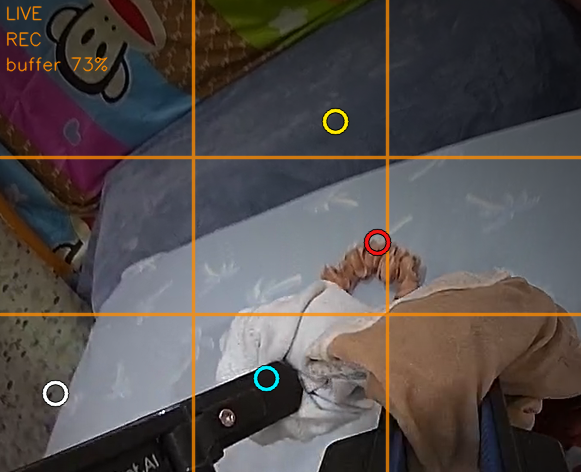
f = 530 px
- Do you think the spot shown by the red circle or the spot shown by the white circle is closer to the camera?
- the spot shown by the red circle
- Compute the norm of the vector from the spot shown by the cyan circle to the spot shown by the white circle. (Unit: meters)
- 0.837 m
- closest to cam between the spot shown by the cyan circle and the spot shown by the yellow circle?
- the spot shown by the cyan circle
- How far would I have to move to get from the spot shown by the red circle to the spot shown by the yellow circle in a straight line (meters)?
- 0.295 m
